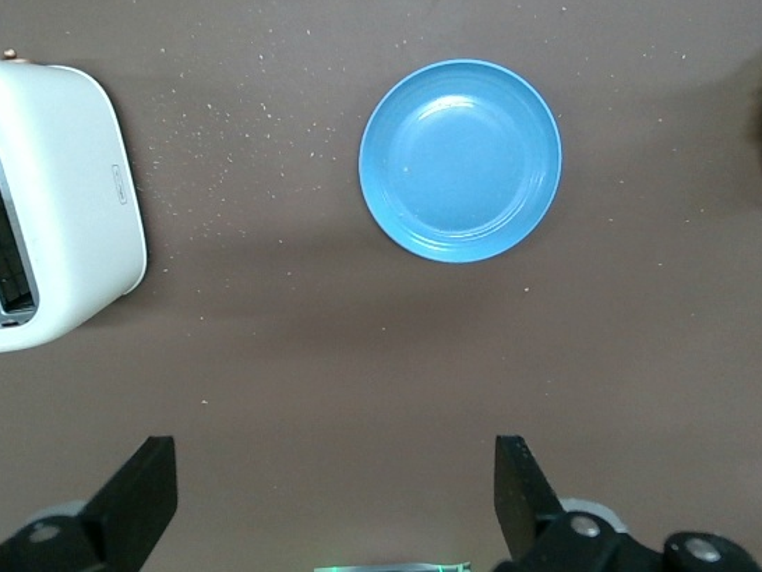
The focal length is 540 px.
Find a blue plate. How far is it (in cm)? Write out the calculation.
Position in the image: (461, 149)
Edges: (359, 161), (560, 161)
Size in pixels = 560 - 359 = 201 px
Real size: about 19.7 cm
Depth = focal length * real size / size in pixels = 540 * 19.7 / 201 = 52.9 cm
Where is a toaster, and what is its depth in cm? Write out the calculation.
Position in the image: (21, 138)
Edges: (22, 63), (43, 342)
Size in pixels = sqrt((43 - 22)^2 + (342 - 63)^2) = 280 px
Real size: about 21.7 cm
Depth = focal length * real size / size in pixels = 540 * 21.7 / 280 = 41.9 cm
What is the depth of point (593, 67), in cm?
53.1
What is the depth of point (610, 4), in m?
0.517
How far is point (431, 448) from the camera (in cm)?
62.8
